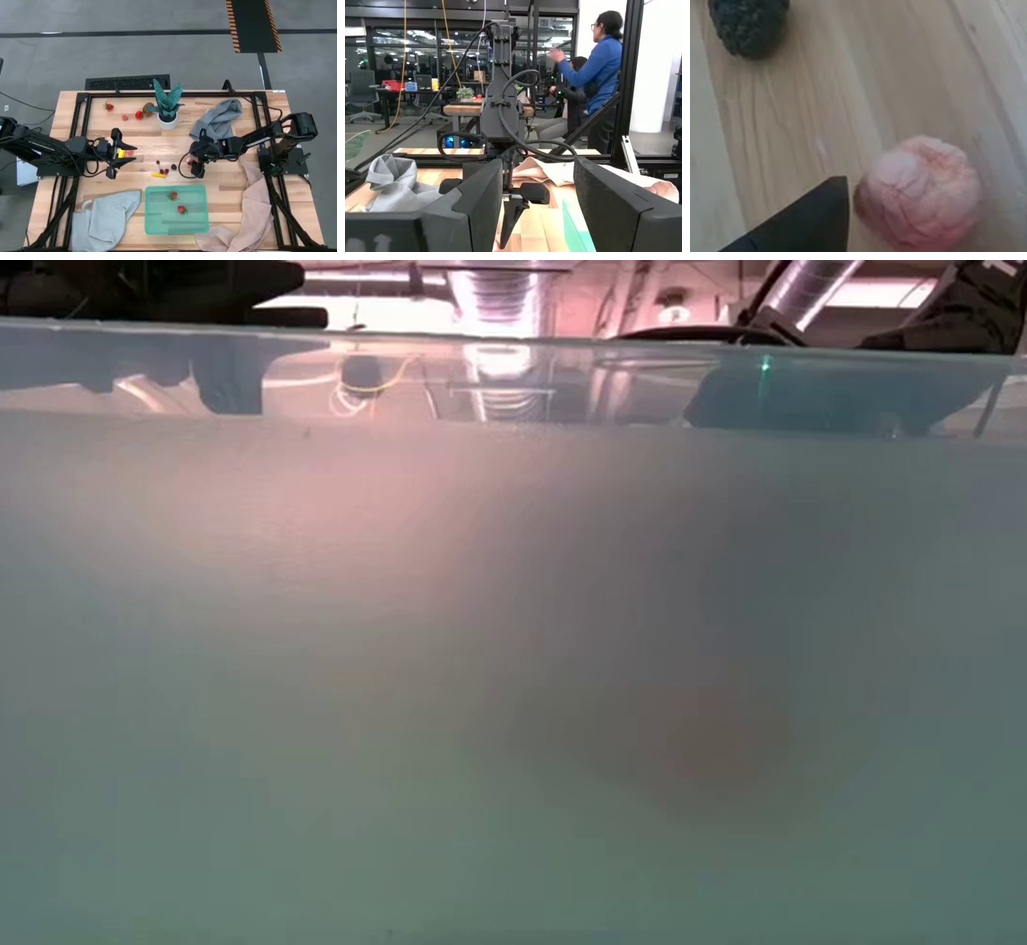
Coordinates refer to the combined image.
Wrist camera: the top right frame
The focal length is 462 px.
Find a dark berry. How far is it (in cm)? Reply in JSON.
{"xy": [747, 9], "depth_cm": 13.0}
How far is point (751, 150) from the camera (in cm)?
13.5
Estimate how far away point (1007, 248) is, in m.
0.12
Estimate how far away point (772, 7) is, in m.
0.13
